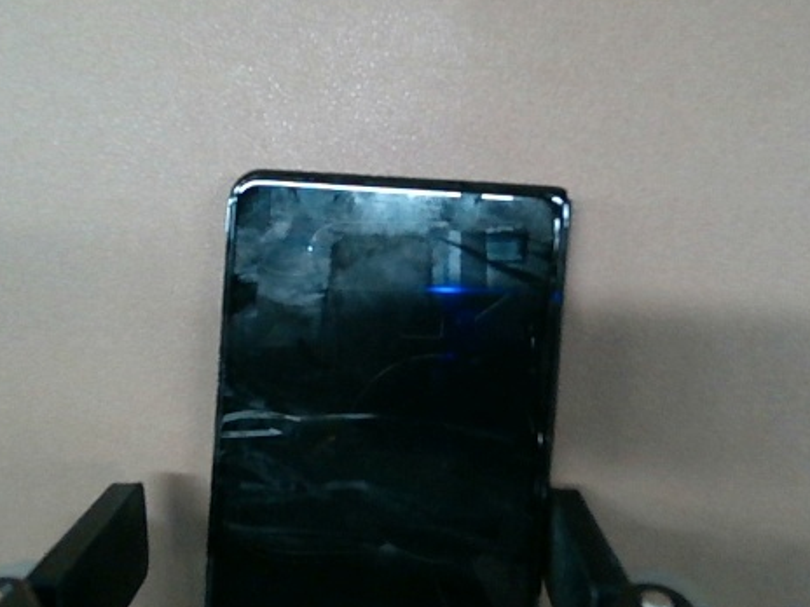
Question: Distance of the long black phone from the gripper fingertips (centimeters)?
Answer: 3.8

